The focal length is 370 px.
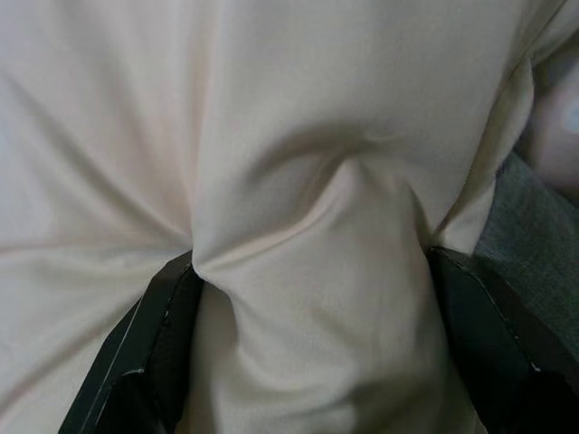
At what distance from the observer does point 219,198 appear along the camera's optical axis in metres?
0.074

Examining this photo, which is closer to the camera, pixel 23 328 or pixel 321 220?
pixel 321 220

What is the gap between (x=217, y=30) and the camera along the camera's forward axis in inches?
2.62

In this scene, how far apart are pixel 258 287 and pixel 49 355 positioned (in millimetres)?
65

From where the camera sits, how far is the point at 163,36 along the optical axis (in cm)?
7.9

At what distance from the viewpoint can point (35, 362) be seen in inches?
3.83

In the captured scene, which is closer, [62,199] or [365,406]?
[365,406]

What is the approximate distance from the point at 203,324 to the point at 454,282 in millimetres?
61

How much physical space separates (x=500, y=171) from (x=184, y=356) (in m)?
0.091

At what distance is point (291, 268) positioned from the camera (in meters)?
0.077

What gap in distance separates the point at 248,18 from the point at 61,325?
93 millimetres

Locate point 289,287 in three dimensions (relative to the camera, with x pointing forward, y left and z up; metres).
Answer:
(0.077, 0.000, -0.016)

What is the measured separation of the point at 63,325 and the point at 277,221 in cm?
6.9

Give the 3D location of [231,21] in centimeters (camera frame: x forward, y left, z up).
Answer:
(6.5, 1.1, 3.4)

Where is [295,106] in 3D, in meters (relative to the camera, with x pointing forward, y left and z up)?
(0.067, -0.001, 0.020)

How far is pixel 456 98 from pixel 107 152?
3.37 inches

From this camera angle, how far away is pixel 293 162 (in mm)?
72

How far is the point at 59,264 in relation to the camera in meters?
0.103

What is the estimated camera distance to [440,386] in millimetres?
82

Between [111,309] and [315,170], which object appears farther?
[111,309]

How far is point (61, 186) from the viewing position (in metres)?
0.099
